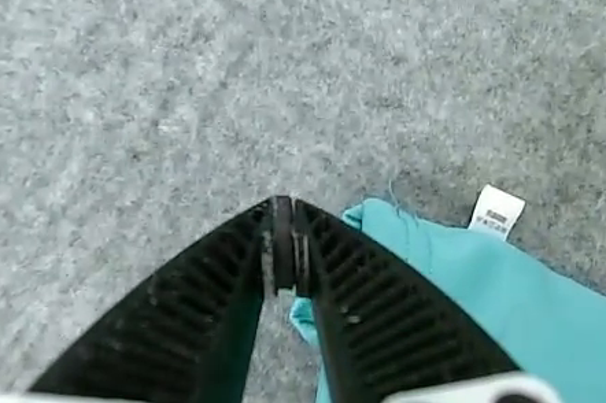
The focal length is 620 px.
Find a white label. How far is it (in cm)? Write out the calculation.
Location: (495, 210)
Edges: (474, 205), (514, 223)
Size in pixels = sqrt((514 - 474)**2 + (223 - 205)**2) = 44 px
True size ~ 1.3 cm
Distance from the camera = focal length * true size / size in pixels = 620 * 1.3 / 44 = 18.3 cm
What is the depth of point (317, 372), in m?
0.179
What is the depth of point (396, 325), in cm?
9.2
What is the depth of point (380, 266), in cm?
10.7
